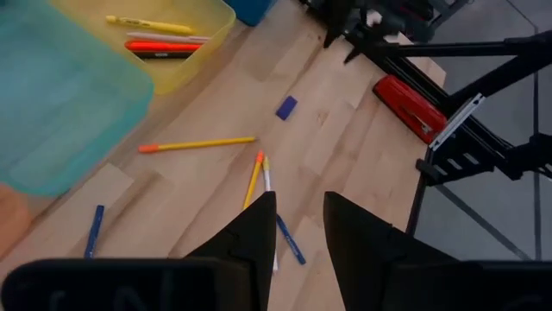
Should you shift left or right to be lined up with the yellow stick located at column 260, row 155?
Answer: left
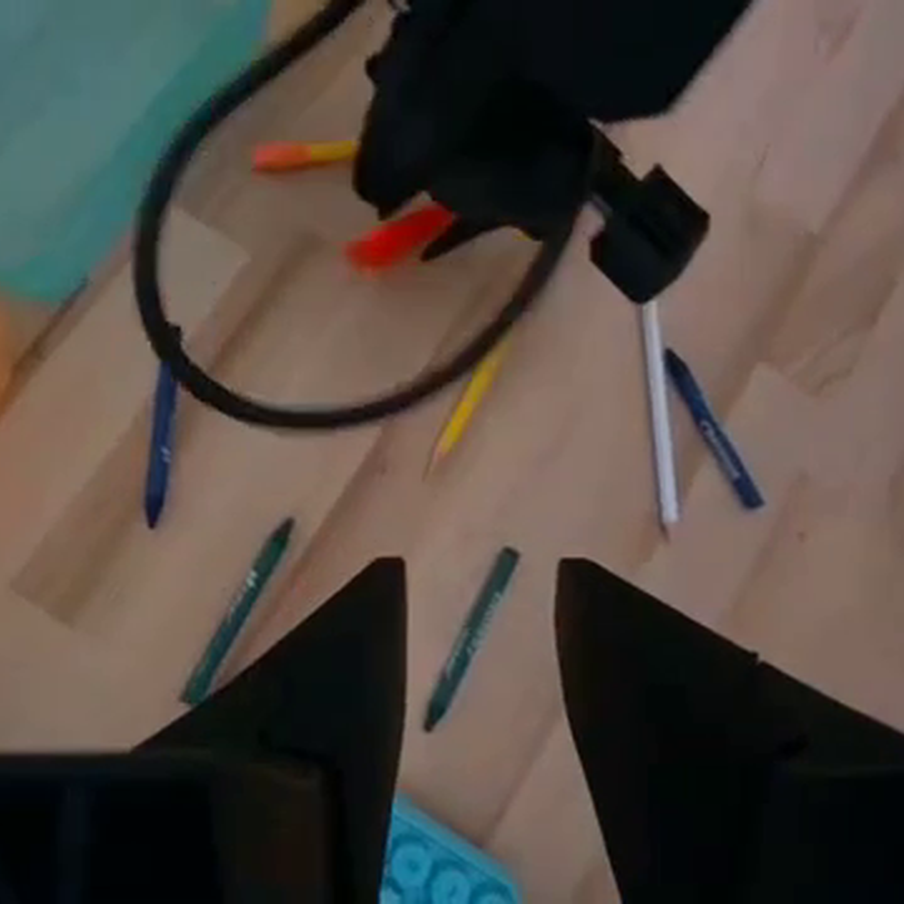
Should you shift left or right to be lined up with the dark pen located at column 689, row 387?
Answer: right
